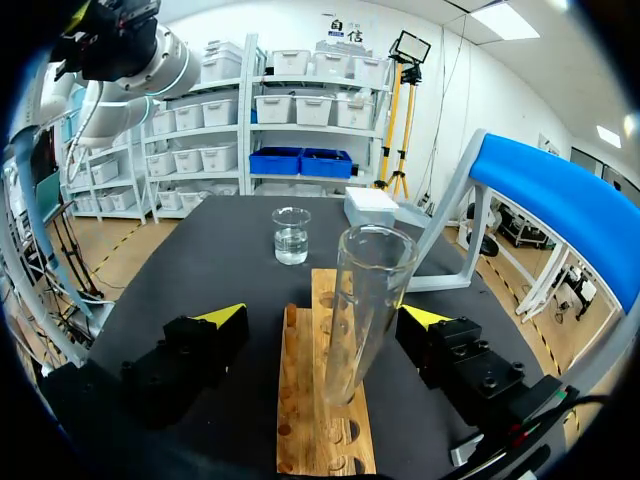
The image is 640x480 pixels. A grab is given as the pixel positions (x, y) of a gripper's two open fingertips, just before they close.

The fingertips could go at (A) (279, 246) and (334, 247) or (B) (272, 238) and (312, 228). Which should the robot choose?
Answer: B

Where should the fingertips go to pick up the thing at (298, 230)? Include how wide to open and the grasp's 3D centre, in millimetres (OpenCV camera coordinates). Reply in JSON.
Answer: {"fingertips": [[266, 231], [316, 231]], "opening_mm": 85, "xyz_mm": [-56, -3, 354]}

